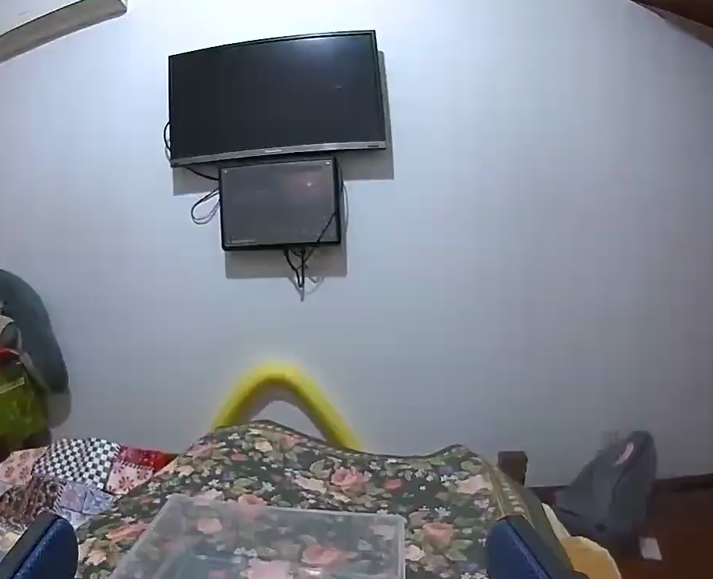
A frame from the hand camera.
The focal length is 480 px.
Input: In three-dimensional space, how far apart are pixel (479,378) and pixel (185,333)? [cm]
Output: 104.8cm.
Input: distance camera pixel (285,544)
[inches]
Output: 18.4in.
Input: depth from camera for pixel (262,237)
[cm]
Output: 154.6cm.
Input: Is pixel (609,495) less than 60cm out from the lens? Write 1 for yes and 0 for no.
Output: 0
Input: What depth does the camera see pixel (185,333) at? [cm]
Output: 164.7cm.
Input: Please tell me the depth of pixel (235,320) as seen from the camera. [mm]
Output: 1642mm.
